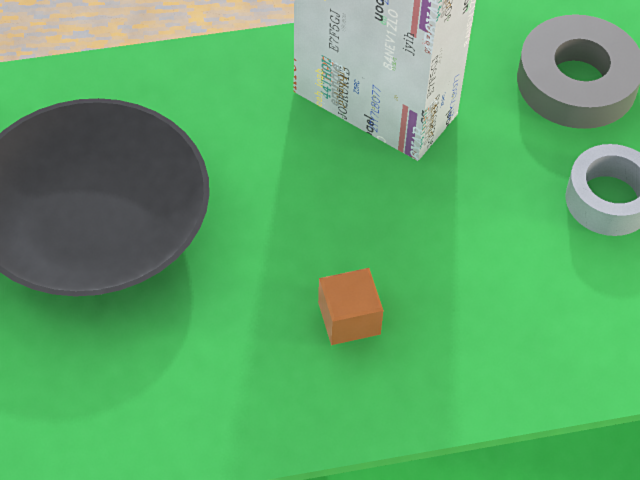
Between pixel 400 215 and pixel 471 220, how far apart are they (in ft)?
0.126

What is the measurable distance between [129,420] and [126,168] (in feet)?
0.493

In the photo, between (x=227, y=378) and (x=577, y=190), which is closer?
(x=227, y=378)

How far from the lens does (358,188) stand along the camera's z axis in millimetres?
764

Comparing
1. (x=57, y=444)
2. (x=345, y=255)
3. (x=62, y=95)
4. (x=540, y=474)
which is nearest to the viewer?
(x=57, y=444)

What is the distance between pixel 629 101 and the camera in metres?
0.788

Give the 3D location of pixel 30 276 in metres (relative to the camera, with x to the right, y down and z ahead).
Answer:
(-0.147, 0.019, 0.711)

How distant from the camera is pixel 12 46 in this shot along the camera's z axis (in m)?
2.427

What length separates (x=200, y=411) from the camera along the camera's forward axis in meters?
0.687

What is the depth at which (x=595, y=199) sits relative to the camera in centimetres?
74.0

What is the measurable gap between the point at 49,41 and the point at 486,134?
5.790 ft

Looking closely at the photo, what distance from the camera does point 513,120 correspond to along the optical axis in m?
0.793

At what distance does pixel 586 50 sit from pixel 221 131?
0.216 metres

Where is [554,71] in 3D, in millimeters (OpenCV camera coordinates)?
(132, -95, 789)

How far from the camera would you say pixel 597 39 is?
803mm

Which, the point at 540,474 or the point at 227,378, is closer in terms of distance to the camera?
the point at 227,378

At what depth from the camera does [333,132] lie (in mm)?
786
